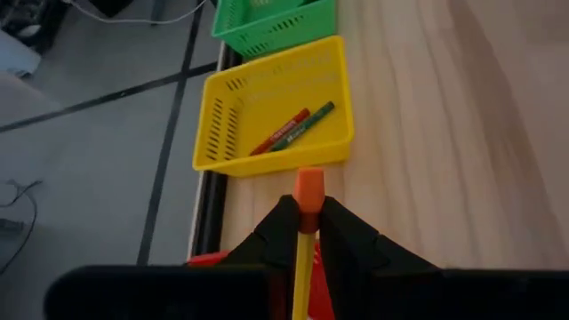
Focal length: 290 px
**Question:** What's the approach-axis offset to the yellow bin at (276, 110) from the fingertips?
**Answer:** 23.2 cm

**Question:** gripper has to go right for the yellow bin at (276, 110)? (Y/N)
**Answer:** N

